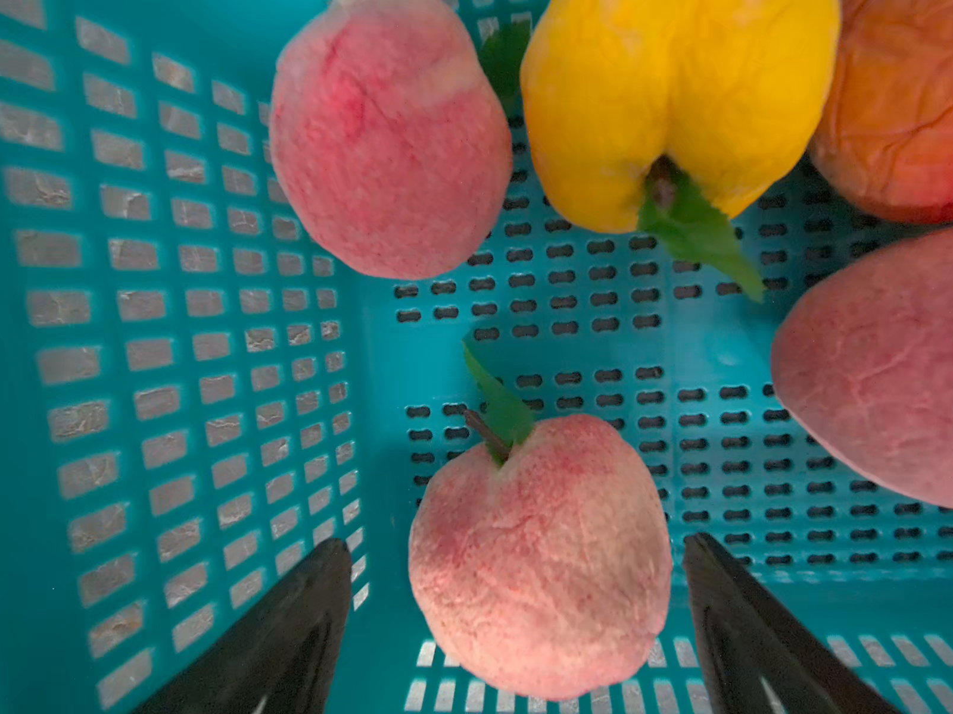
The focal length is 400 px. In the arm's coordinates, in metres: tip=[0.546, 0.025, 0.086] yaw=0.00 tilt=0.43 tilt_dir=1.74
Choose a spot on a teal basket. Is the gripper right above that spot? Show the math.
Teal basket: pixel (136, 309)
Going straight down, the gripper lands at: (517, 572)
Error right in the picture ≈ -0.086 m
Error up in the picture ≈ 0.057 m
Picture right, in the arm's axes = (cos(yaw), sin(yaw)) = (cos(0.00), sin(0.00)) = (1.000, 0.000)
Picture up, in the arm's axes = (-sin(yaw), cos(yaw)) = (0.000, 1.000)
Move = error right × picture right + error up × picture up = -0.086 × (1.000, 0.000) + 0.057 × (0.000, 1.000) = (-0.086, 0.057) m
New position = tip + move = (0.546, 0.025) + (-0.086, 0.057) = (0.460, 0.082) m
Length of the move = √((-0.086)² + 0.057²) = 0.103 m
Lined up (within 0.02 m)? 0.103 ≥ 0.02, so no
